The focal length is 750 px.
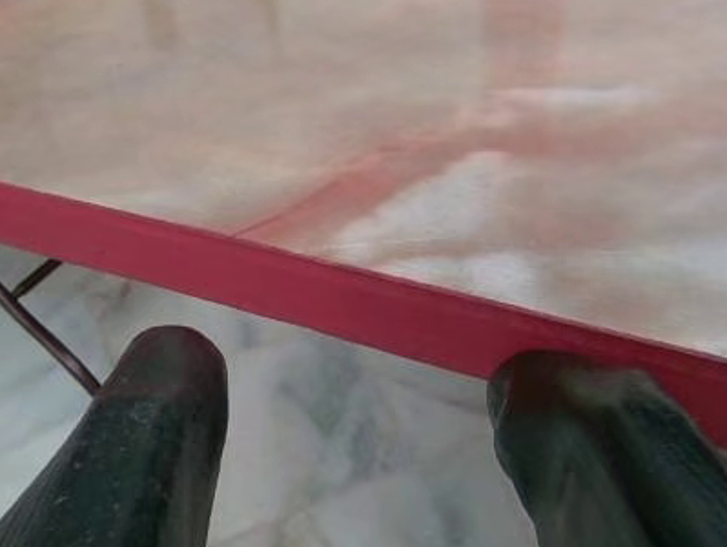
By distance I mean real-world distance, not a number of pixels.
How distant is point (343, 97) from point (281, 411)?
0.88 meters

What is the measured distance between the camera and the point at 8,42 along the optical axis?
0.20 metres

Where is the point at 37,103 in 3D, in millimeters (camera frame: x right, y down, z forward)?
(-77, -40, 170)

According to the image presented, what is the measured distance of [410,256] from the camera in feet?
0.38

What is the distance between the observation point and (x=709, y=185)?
0.12m

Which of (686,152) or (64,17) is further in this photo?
(64,17)

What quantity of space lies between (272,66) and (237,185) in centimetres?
4.5

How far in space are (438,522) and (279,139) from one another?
795 millimetres

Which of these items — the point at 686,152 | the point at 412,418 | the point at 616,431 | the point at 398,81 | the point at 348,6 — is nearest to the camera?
the point at 616,431

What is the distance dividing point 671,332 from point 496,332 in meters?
0.02

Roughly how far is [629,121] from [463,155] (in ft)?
0.10

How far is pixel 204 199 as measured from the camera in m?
0.13

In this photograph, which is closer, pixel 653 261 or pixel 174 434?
pixel 174 434

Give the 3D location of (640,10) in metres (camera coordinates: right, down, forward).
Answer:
(0.059, -0.057, 0.167)

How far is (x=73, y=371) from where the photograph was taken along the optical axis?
102.6 centimetres

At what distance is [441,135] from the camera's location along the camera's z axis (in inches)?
5.53

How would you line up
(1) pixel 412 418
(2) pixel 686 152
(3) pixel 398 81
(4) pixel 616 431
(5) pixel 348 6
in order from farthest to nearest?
(1) pixel 412 418 > (5) pixel 348 6 > (3) pixel 398 81 > (2) pixel 686 152 > (4) pixel 616 431

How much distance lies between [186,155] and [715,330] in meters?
0.10

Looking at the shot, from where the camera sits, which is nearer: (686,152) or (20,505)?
(20,505)

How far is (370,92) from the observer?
156 mm

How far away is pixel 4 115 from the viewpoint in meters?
0.17

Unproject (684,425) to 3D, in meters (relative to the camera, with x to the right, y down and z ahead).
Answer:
(0.037, 0.018, 0.087)

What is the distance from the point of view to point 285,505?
889 mm
